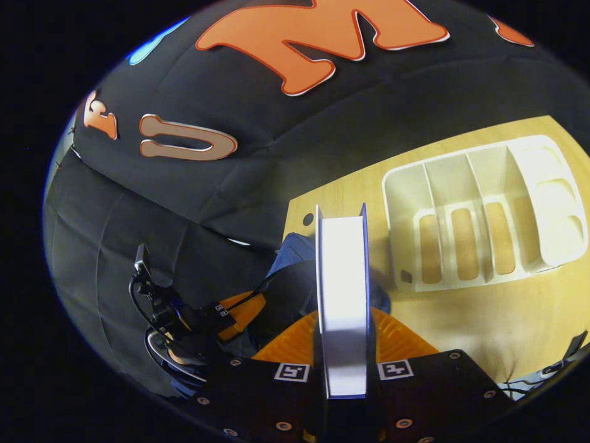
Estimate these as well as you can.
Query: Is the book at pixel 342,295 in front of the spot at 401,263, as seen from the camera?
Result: Yes.
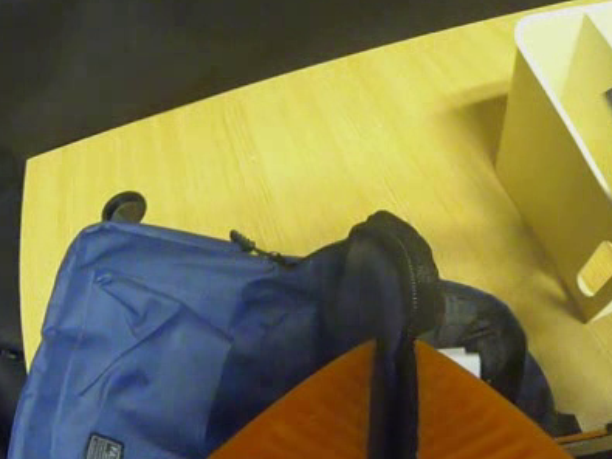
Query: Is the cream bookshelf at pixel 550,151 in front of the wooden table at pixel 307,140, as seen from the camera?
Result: Yes.
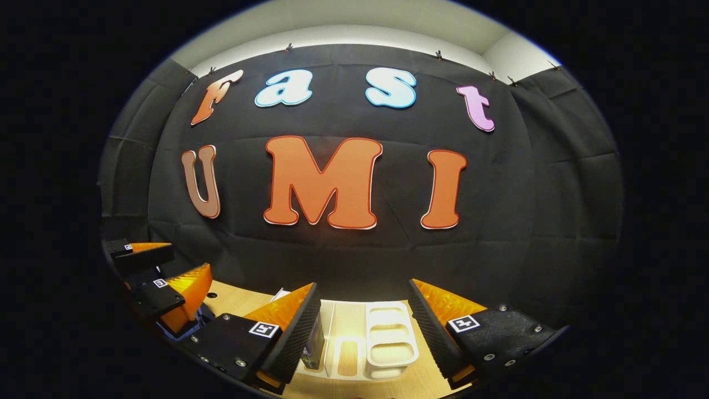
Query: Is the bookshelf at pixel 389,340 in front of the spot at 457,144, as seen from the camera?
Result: Yes.
